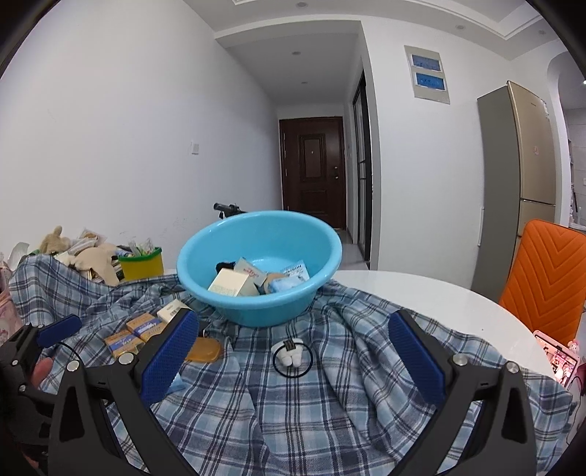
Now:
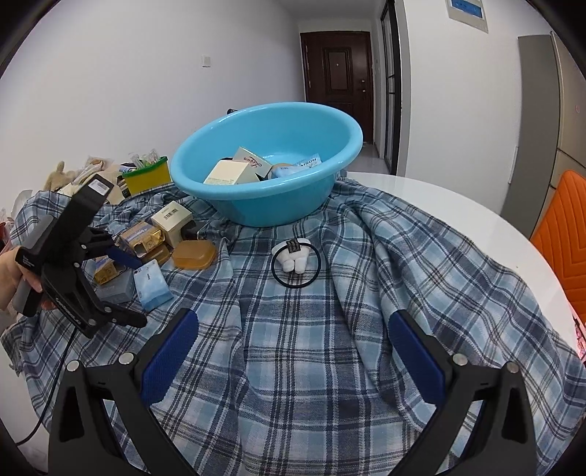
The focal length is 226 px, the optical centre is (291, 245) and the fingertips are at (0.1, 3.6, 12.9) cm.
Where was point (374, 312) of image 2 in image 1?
[359, 390]
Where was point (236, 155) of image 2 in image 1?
[237, 265]
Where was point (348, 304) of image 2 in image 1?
[338, 387]
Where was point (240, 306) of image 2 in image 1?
[250, 394]
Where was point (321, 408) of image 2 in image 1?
[327, 461]
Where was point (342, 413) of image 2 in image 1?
[345, 462]
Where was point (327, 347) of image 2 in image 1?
[326, 419]
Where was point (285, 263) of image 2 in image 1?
[284, 359]
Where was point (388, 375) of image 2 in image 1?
[376, 431]
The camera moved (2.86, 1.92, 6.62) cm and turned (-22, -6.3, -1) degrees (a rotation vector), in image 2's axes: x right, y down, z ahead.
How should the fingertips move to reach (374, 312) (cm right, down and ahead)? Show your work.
In image 1: (359, 390)
Lens distortion: too large to triangulate
Depth: about 19.5 cm
Right of the camera: about 7.8 cm
Down from the camera: about 6.3 cm
Offset = (right, down, depth) - fingertips = (7.8, 6.3, 19.5) - (0.1, 3.6, 12.9) = (7.7, 2.7, 6.6) cm
Is that point where the fingertips would close? no
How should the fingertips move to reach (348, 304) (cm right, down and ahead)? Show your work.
In image 1: (338, 387)
Lens distortion: too large to triangulate
Depth: about 20.3 cm
Right of the camera: about 5.3 cm
Down from the camera: about 5.6 cm
Offset = (right, down, depth) - fingertips = (5.3, 5.6, 20.3) - (0.1, 3.6, 12.9) = (5.2, 2.0, 7.4) cm
Is that point where the fingertips would close? no
